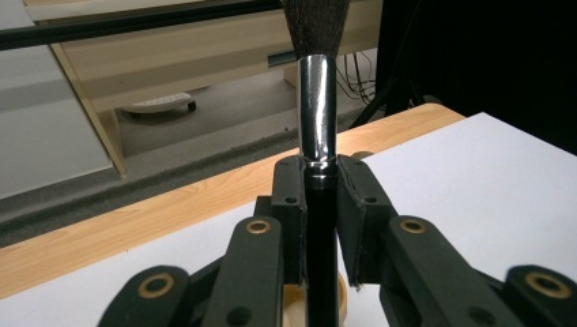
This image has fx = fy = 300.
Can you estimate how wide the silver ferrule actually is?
~0.011 meters
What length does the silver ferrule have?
~0.040 meters
